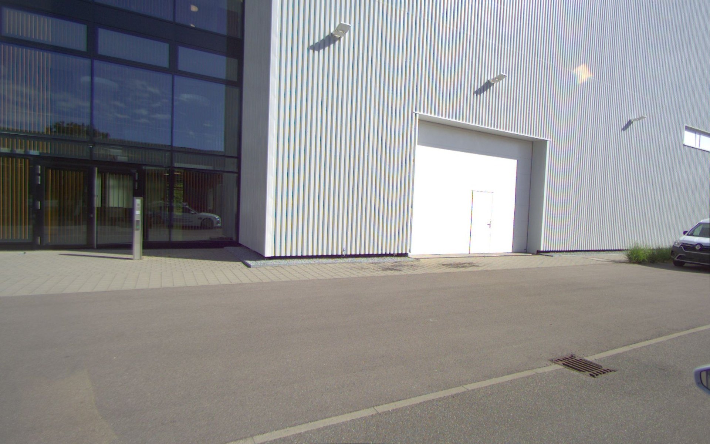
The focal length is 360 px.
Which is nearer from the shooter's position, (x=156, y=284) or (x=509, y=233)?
(x=156, y=284)

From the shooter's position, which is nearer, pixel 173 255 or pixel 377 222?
pixel 173 255

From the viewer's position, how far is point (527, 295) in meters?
7.24

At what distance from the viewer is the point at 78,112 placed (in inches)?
408

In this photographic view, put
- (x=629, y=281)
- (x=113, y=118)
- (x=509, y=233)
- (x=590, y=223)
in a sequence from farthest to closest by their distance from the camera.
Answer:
(x=590, y=223) → (x=509, y=233) → (x=113, y=118) → (x=629, y=281)

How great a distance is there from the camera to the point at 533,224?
14793mm

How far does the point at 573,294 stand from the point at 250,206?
8505mm

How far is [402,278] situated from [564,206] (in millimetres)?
10627

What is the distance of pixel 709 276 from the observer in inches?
415

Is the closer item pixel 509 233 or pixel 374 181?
pixel 374 181

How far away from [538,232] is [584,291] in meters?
7.27

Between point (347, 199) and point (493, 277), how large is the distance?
14.4ft

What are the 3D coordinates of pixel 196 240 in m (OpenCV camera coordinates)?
(-5.34, 0.51, 12.08)

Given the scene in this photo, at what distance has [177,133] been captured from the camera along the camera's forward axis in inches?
460

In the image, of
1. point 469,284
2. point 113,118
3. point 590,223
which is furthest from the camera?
point 590,223

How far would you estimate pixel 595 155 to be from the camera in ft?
52.9

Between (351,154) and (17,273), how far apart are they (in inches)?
301

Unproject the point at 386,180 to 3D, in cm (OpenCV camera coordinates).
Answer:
(88, -129, 1103)

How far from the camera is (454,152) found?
13.1 meters

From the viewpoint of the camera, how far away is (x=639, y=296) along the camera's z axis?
300 inches

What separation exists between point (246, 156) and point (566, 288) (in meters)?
9.43

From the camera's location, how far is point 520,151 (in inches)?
581

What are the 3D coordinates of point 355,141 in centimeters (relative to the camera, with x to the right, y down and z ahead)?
(-7, -228, 1047)
